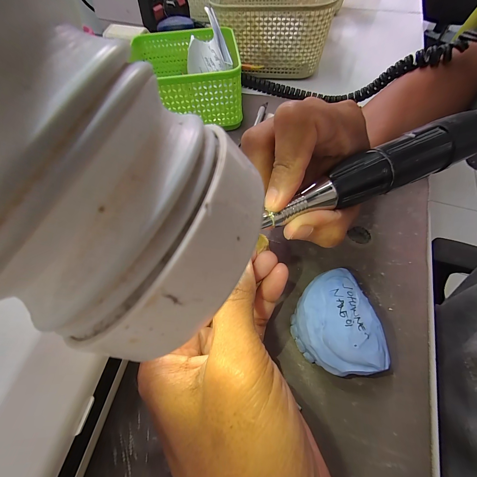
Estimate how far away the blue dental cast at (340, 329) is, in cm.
14.4
